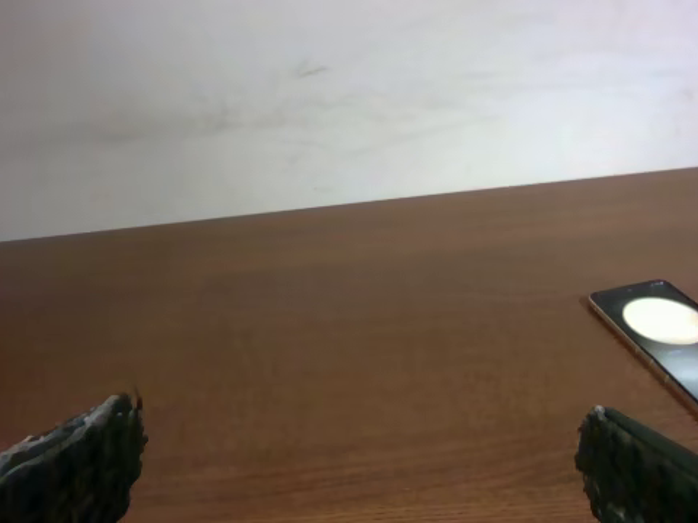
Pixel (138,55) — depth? 0.554 m
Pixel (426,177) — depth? 0.614 m
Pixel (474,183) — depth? 0.617 m
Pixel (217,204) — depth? 0.641 m
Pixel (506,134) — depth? 0.583 m
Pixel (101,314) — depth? 0.477 m
